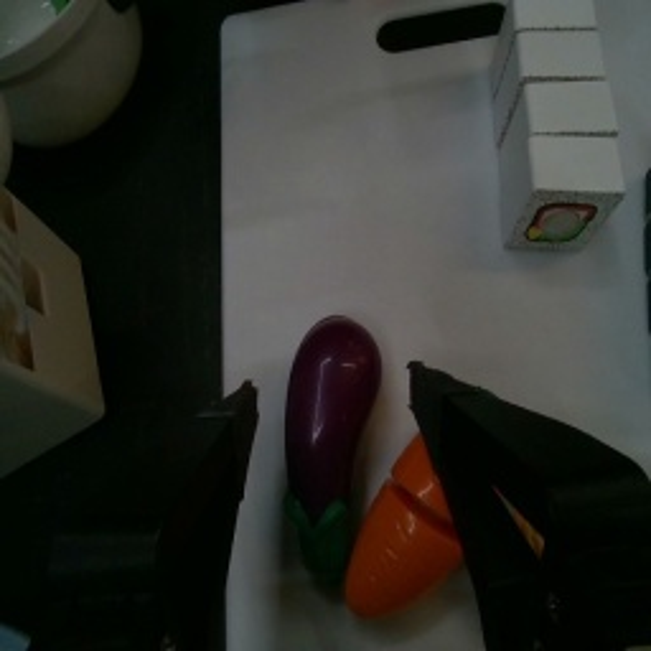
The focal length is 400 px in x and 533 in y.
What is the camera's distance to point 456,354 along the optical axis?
188 mm

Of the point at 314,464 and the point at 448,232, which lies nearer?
the point at 314,464

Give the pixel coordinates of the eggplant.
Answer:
[331,420]

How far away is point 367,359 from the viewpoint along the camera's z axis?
16.6cm

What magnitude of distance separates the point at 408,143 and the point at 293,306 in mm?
93

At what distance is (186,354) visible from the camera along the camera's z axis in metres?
0.20

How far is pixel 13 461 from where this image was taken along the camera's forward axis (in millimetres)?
184

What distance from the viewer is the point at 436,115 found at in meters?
0.22

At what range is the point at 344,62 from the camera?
0.23 meters

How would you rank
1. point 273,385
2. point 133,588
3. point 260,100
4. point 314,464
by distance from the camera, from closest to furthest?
point 133,588 → point 314,464 → point 273,385 → point 260,100

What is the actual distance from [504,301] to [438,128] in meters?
0.08

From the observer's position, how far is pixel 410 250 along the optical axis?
0.20 metres

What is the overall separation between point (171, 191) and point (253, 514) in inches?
5.50

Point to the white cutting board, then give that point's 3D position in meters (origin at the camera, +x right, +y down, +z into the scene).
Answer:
(382, 232), at (0.029, -0.037, 0.206)

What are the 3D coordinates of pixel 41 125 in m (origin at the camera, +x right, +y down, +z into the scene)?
(-0.157, -0.084, 0.217)

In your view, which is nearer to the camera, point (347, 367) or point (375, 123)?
point (347, 367)

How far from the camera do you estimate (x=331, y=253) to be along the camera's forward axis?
206 millimetres

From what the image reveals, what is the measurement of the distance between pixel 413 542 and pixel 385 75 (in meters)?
0.19

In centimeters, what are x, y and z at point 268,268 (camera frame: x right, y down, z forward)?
(-3.0, -2.3, 20.7)
